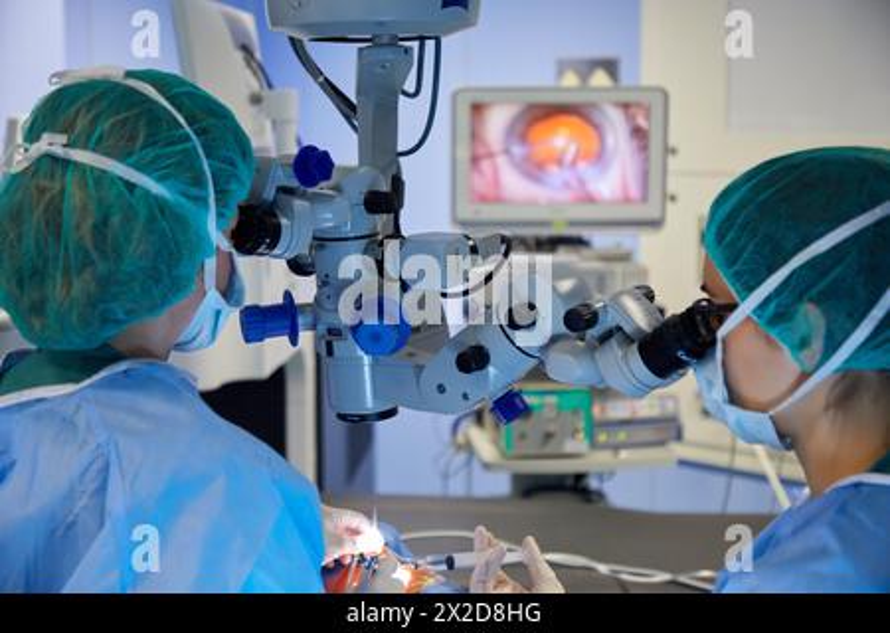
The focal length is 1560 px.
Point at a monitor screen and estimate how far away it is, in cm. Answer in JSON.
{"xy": [560, 157], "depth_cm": 334.9}
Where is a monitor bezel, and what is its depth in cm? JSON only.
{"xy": [558, 210], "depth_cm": 333.6}
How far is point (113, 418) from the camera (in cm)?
172.5
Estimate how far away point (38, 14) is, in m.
2.979
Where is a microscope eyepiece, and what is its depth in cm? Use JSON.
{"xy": [683, 337], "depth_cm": 174.6}
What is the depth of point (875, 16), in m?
4.199
